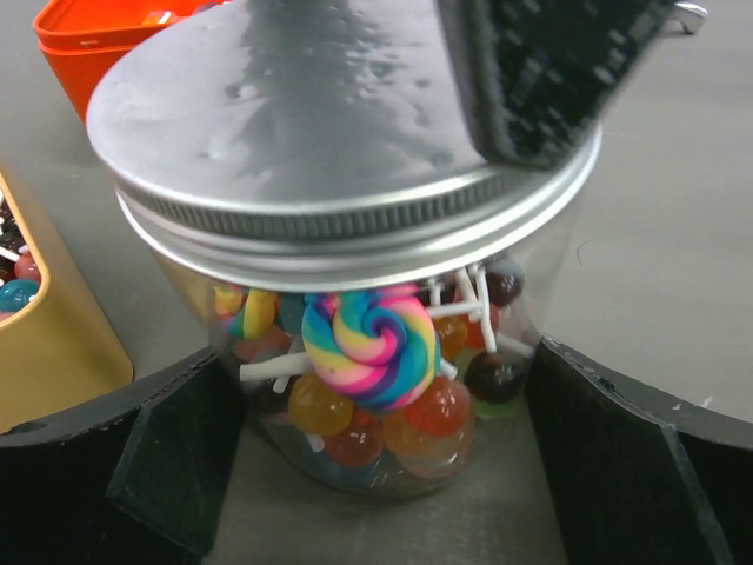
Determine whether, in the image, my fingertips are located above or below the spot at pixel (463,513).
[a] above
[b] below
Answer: [a]
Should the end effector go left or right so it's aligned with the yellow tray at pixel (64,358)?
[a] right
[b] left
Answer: [b]
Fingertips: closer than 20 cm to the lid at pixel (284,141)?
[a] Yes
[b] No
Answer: [a]
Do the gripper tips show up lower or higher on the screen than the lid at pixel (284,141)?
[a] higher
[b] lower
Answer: [b]
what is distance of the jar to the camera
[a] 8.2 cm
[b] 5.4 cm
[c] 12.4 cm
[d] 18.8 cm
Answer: [b]
